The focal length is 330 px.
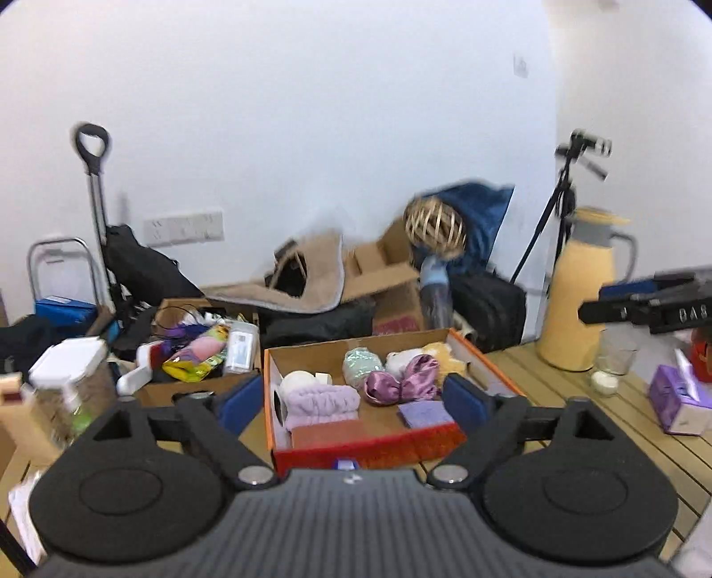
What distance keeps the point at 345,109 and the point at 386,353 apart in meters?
0.784

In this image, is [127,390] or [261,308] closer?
[127,390]

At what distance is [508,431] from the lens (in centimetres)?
7.4

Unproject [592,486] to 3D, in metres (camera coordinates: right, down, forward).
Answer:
(0.047, 0.037, 0.045)

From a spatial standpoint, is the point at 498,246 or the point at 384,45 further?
the point at 498,246

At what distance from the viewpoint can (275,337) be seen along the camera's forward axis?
1.929 feet

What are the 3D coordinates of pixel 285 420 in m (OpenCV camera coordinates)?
(-0.095, 0.169, 0.427)

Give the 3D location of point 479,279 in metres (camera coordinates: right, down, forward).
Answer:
(0.367, -0.054, 0.928)

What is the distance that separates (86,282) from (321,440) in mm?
986

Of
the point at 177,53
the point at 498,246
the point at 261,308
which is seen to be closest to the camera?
the point at 261,308

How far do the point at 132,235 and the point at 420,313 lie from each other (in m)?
0.754

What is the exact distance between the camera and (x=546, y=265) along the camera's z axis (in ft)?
4.481

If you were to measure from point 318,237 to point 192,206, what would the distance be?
416 mm

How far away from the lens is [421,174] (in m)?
1.071

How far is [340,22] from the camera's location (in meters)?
0.807

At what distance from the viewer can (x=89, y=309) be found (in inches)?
30.82

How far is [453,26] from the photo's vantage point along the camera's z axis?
0.899 m

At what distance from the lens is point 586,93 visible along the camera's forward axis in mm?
967

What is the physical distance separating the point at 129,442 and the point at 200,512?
0.104 feet

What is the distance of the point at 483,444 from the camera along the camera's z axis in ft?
0.226

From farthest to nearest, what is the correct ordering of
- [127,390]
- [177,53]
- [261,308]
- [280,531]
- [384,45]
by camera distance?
1. [384,45]
2. [177,53]
3. [261,308]
4. [127,390]
5. [280,531]

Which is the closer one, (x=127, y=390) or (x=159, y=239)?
(x=127, y=390)

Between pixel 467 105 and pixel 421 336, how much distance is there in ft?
3.122
